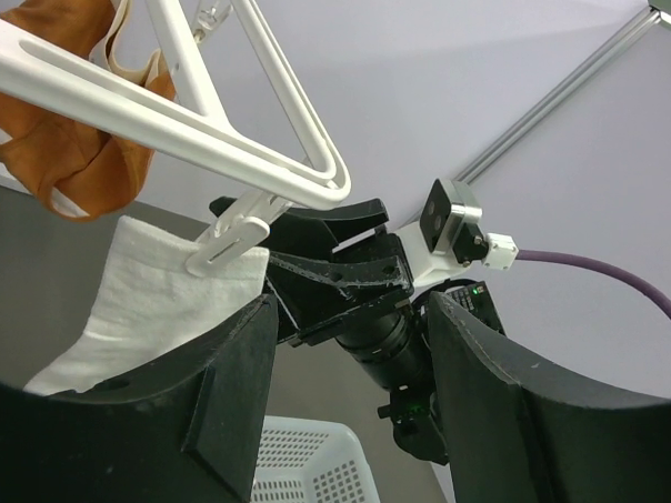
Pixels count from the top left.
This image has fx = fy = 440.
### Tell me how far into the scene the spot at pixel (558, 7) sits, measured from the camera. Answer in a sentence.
The z-distance from the camera to the spot at pixel (558, 7) is 821mm.

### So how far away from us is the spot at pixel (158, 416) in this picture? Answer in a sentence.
Seen from the camera, the spot at pixel (158, 416) lies at a depth of 63mm.

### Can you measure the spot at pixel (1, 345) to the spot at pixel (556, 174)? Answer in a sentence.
Between the spot at pixel (1, 345) and the spot at pixel (556, 174), the distance is 1047mm.

